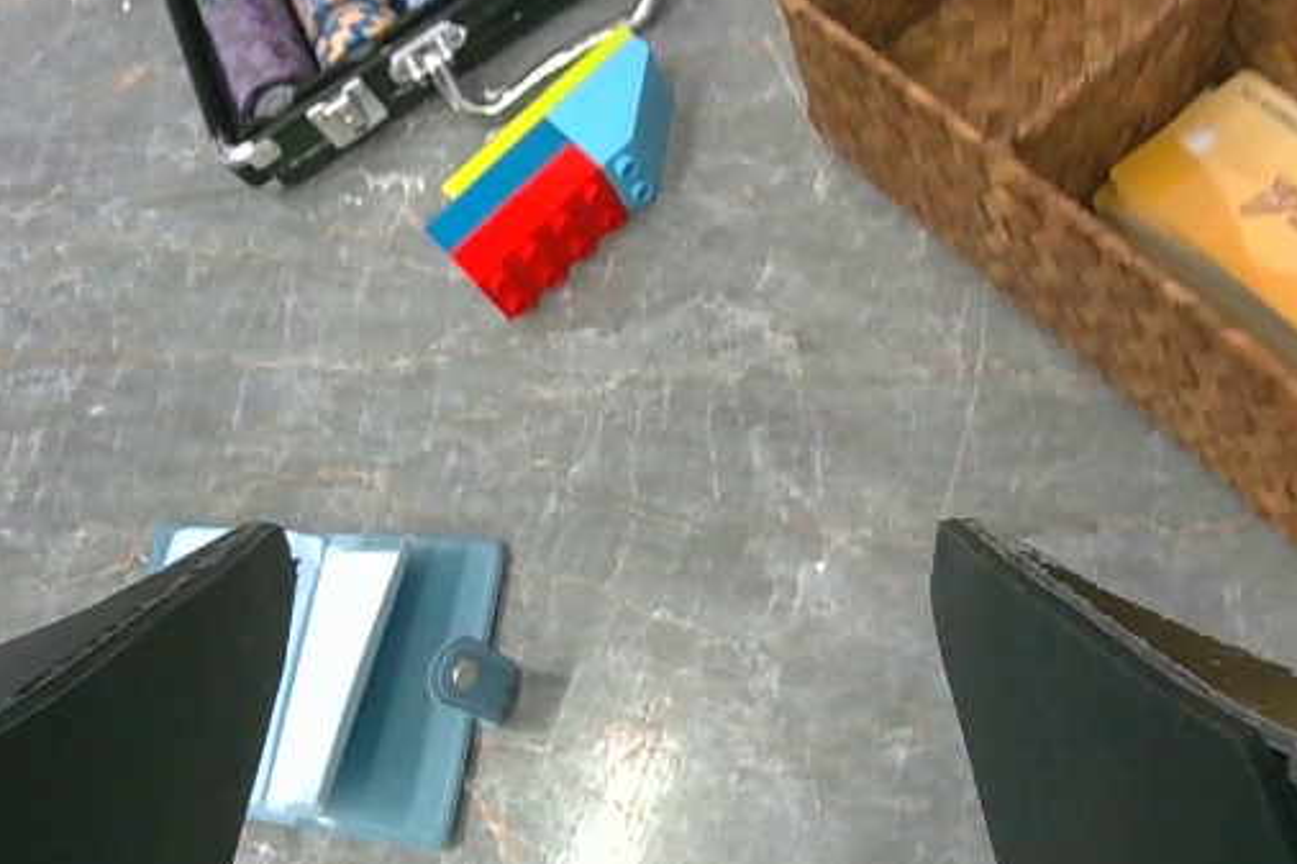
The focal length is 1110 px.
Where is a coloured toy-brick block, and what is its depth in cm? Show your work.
Location: (539, 237)
Endpoints: (482, 291), (603, 176)
Size in the image = √((603 − 482)² + (291 − 176)²) = 167 px
Real size ≈ 6.2 cm
Depth = focal length × real size ÷ size in the image = 1110 × 6.2 ÷ 167 = 41.2 cm
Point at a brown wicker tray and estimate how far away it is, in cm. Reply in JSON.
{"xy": [998, 49], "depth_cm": 40.3}
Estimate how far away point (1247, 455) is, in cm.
29.0
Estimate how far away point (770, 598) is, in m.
0.356
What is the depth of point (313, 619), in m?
0.400
